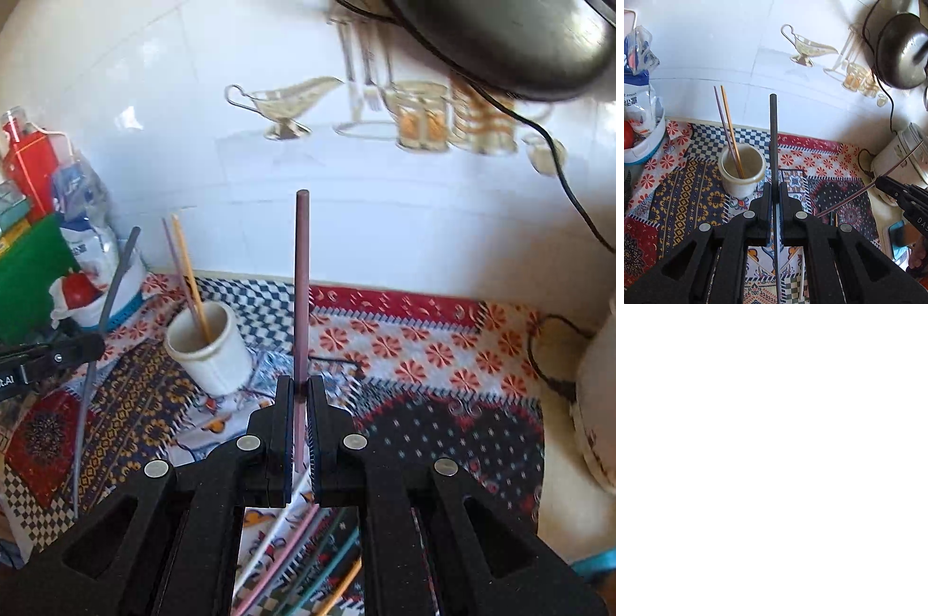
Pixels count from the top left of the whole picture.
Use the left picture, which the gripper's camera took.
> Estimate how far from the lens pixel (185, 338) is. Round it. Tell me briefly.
Approximately 34 centimetres.
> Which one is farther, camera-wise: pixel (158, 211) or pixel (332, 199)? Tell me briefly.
I think pixel (158, 211).
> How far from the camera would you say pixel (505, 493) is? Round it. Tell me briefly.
It's 21 centimetres away.
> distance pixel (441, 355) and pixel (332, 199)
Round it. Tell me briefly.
Looks like 24 centimetres.
